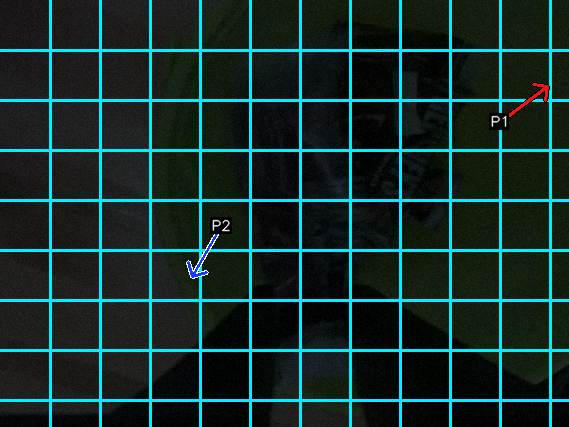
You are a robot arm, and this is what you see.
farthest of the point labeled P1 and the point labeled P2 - The point labeled P1.
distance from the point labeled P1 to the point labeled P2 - 13.6 cm.
